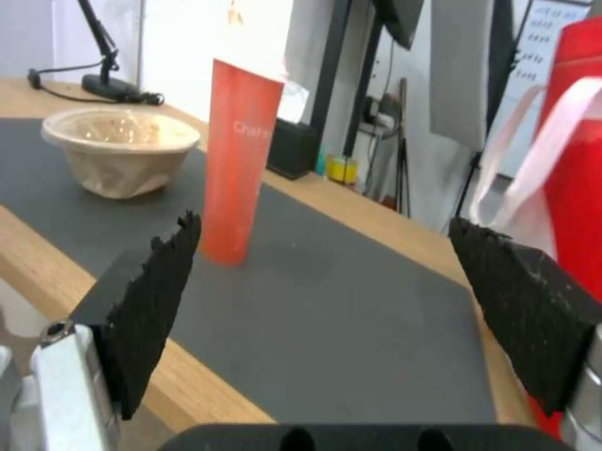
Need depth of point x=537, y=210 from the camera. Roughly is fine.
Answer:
Estimated at 0.27 meters.
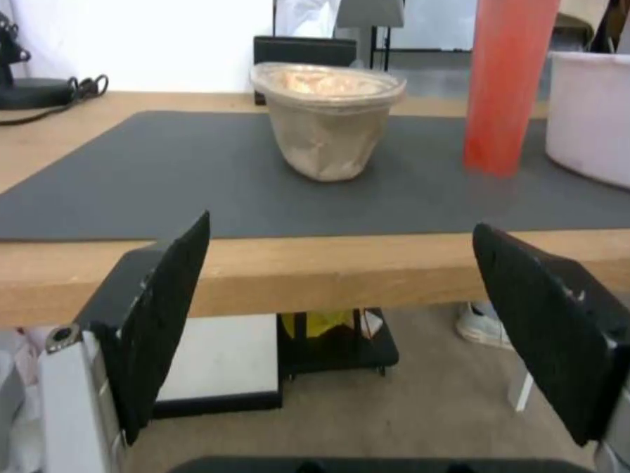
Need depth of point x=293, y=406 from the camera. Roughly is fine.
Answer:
Estimated at 1.08 meters.
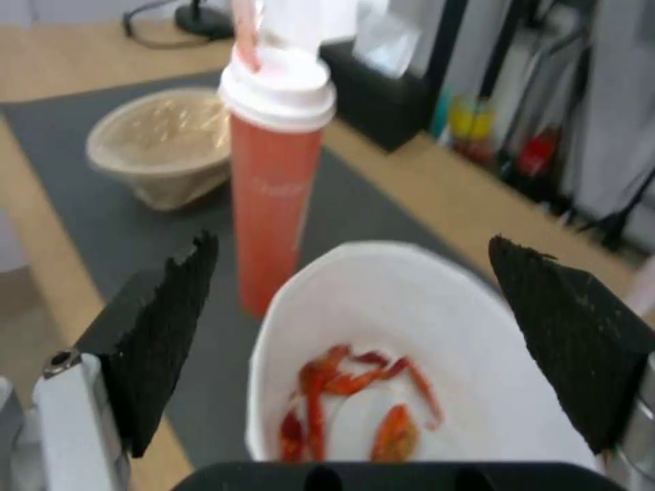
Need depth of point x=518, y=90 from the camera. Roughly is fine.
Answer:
Estimated at 1.46 meters.
